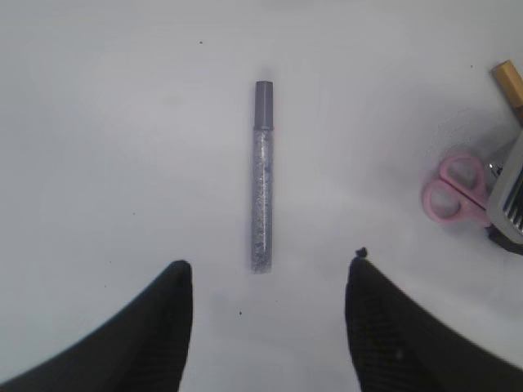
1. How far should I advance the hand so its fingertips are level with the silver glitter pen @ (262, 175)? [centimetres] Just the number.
15.0
